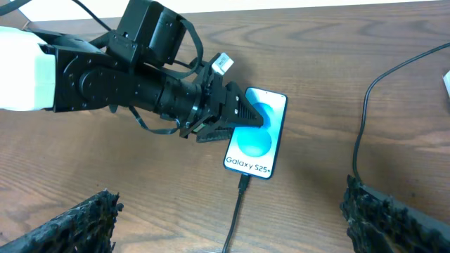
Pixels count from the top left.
Are the gripper fingertips closer than 40 cm to the phone at pixel x=252, y=151? Answer in JSON.
=> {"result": true}
